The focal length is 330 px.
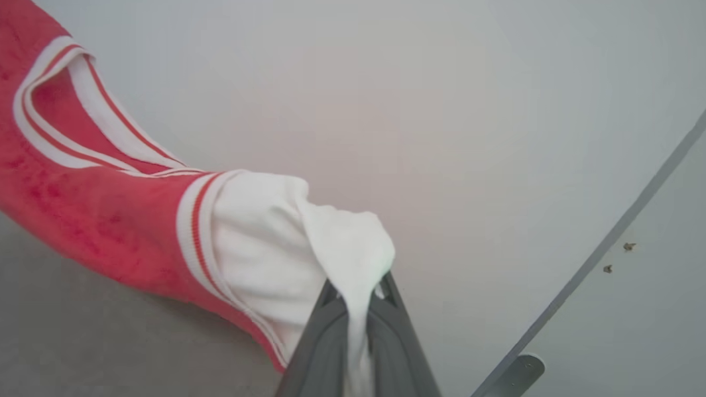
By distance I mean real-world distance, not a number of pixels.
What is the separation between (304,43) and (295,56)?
0.063ft

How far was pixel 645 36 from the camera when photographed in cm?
25.6

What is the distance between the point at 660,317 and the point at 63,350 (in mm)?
573

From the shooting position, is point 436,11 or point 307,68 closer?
point 436,11

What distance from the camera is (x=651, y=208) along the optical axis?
12.54 inches

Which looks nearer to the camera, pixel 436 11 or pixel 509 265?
pixel 436 11

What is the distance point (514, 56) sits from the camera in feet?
0.974

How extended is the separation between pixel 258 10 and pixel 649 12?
36.9 centimetres

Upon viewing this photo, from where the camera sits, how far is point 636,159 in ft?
0.964

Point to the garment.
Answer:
(67, 179)

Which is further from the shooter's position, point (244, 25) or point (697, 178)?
point (244, 25)

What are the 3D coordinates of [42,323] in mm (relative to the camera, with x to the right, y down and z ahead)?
(-227, 92, 232)

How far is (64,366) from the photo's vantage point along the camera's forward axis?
213 millimetres

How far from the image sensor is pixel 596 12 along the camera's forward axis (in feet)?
0.861

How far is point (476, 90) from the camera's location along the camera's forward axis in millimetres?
321

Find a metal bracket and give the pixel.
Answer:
(504, 379)

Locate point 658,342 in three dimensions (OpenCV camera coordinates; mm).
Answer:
(366, 173, 374)

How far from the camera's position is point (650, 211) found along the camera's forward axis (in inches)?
12.61

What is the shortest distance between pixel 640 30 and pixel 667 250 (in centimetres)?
22.7
